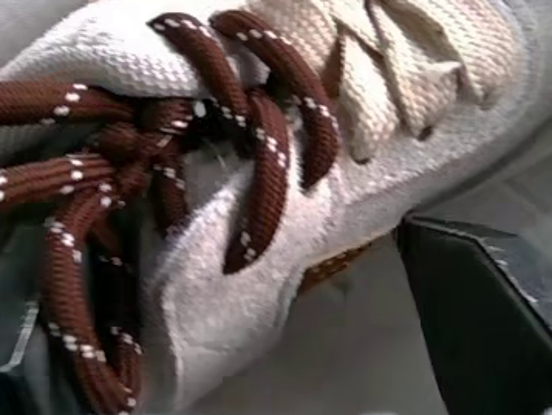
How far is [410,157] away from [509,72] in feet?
0.060

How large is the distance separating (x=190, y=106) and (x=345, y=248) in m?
0.035

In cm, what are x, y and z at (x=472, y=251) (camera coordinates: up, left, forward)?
(-0.6, -2.5, 8.2)

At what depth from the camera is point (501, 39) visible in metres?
0.088

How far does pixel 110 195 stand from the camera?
7.4 cm

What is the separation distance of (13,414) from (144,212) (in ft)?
0.097

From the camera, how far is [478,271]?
0.262 feet

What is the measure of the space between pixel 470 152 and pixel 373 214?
0.018 metres

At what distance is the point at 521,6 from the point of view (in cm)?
9.1

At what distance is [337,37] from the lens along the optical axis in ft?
0.269

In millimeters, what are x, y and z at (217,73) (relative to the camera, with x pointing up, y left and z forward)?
(16, 7, 74)

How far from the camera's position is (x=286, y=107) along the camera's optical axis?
7.9cm

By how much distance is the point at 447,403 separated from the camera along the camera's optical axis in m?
0.091

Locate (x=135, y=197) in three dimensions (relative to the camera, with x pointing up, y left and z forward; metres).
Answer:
(0.001, 0.018, 0.077)

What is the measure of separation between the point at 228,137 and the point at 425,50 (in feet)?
0.097

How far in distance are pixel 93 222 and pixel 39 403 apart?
0.022 meters

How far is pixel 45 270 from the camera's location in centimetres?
6.8

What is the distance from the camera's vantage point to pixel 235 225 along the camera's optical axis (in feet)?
0.249

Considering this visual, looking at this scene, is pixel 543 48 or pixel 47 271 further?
pixel 543 48
